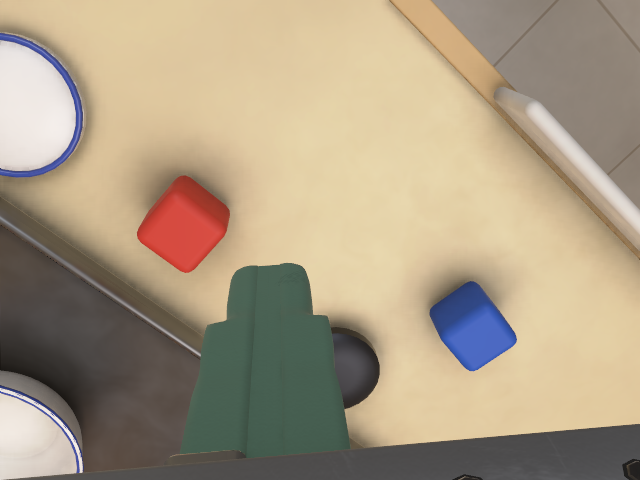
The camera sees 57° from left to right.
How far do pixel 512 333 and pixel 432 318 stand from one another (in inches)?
2.54

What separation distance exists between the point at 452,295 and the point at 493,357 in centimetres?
6.0

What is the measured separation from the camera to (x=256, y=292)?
14.4 centimetres

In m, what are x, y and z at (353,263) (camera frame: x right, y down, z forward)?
(0.028, 0.020, 0.488)

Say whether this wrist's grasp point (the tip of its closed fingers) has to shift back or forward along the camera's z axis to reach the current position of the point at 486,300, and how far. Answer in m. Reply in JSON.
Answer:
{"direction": "forward", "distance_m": 0.302}

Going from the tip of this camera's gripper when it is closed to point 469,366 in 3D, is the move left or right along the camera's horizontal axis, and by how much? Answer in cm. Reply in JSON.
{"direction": "right", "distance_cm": 13.5}

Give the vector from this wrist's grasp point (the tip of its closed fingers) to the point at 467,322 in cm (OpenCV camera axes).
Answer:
(12.9, 4.9, 29.8)

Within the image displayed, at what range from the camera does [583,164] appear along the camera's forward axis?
1.294 ft

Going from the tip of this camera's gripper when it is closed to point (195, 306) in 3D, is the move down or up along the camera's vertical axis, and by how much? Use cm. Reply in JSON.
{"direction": "down", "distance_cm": 4.0}

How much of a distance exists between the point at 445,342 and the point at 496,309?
48mm

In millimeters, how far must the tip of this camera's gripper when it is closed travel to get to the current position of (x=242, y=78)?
297

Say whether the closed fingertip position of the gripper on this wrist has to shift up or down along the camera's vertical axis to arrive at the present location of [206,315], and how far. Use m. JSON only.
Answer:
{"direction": "down", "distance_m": 0.048}

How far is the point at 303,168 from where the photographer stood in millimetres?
454

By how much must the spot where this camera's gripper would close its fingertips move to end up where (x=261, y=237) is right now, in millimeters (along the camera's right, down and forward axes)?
(-34, -18, 311)

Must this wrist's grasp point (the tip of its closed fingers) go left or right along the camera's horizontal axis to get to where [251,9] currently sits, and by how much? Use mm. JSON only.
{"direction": "left", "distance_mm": 34}

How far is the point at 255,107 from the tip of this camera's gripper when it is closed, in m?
0.296

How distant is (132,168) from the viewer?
1.460ft

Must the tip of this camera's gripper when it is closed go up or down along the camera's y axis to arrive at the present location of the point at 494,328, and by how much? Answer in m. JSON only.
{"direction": "down", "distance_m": 0.054}

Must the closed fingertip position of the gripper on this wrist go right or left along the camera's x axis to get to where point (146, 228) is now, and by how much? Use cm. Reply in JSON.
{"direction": "left", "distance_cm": 10.8}

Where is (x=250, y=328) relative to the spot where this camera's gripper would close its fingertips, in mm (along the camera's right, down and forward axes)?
(-2, 3, -36)
